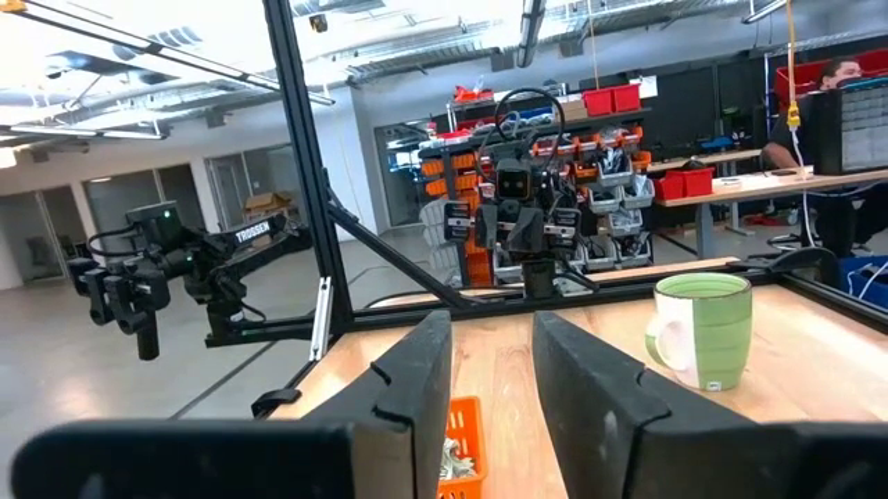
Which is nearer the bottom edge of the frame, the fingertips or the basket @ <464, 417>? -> The basket @ <464, 417>.
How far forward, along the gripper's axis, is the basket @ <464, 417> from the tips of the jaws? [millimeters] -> 231 mm.
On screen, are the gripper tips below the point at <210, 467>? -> No.
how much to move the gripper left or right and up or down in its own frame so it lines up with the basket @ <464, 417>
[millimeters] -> Right by 5 mm, then down by 225 mm.
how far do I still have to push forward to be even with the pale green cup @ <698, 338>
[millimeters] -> 279 mm.
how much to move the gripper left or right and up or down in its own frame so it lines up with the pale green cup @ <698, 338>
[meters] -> Right by 0.233 m, then down by 0.172 m.
